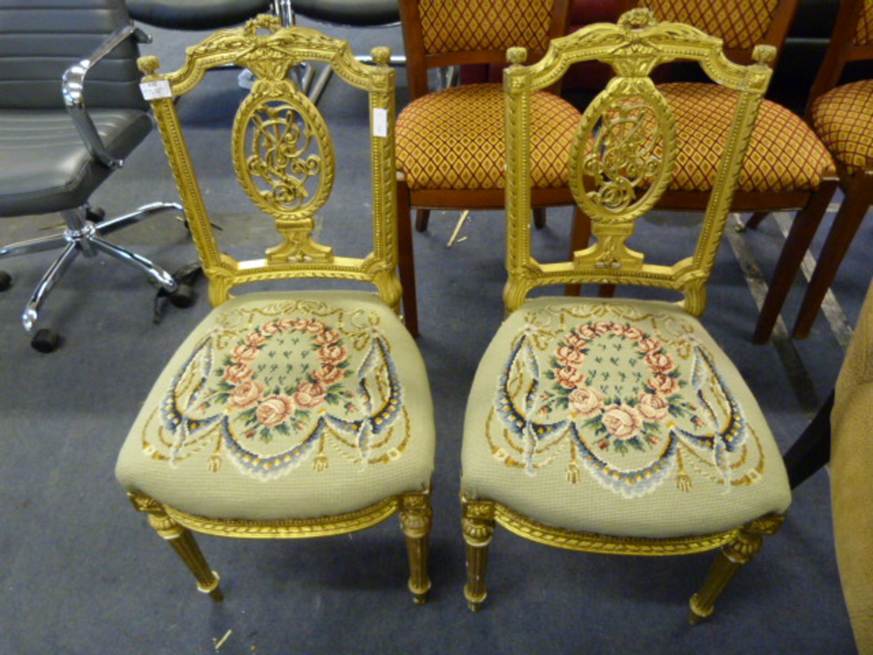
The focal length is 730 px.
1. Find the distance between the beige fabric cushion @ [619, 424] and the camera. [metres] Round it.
around 1.02 m
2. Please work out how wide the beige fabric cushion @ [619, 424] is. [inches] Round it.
around 18 in
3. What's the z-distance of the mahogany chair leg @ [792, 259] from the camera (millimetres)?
around 1513 mm
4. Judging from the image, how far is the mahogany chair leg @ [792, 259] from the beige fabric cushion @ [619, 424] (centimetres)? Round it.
around 75 cm
